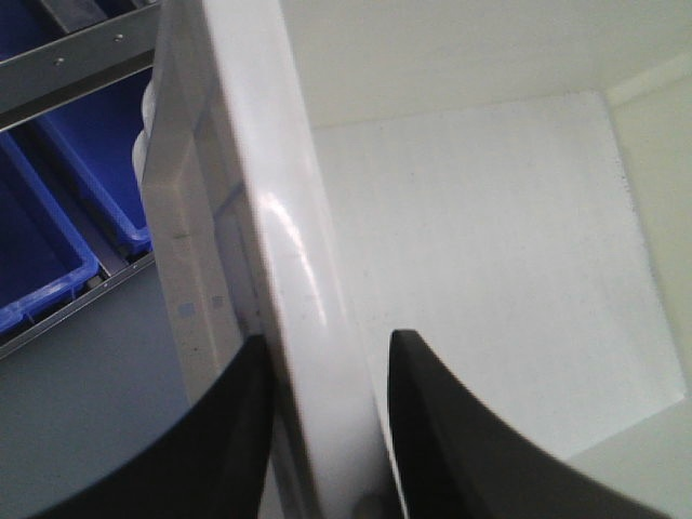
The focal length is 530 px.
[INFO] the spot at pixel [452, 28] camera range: 255 mm
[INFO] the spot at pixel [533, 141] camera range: 406 mm
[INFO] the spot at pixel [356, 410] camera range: 99 mm
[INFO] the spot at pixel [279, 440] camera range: 110 mm
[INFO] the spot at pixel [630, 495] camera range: 329 mm
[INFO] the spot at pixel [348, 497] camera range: 96 mm
